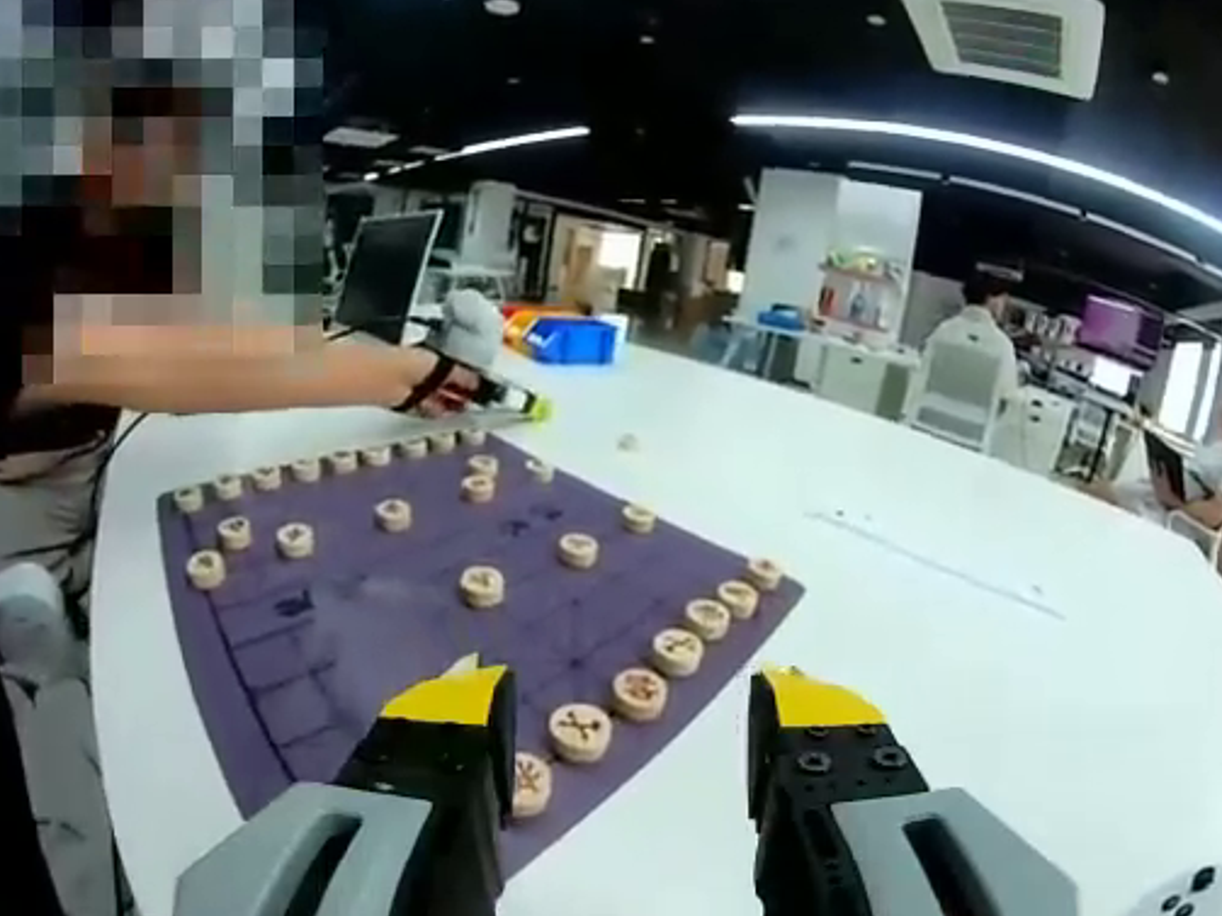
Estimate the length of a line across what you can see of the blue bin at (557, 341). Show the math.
True size ≈ 17.6 cm
Edges: (525, 340), (613, 340)
Apparent size = 613 − 525 = 88 px
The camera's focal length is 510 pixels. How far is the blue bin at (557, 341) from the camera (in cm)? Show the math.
Distance from the camera = focal length × true size / apparent size = 510 × 17.6 / 88 = 102.0 cm
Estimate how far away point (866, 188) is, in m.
3.618
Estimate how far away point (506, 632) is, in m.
0.268
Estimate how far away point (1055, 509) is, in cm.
60.4
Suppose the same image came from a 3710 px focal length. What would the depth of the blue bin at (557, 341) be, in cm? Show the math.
Distance from the camera = focal length × true size / apparent size = 3710 × 17.6 / 88 = 742.0 cm
